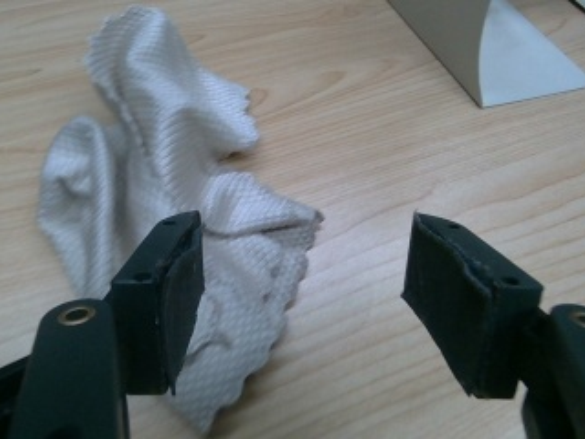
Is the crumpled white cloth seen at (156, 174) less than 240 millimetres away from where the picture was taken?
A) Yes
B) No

A

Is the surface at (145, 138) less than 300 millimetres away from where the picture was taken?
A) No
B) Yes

B

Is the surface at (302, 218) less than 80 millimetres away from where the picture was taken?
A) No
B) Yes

A

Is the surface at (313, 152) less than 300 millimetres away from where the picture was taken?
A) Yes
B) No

A

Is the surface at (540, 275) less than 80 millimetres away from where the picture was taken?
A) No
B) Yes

A

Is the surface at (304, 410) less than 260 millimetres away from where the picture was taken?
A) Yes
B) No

A

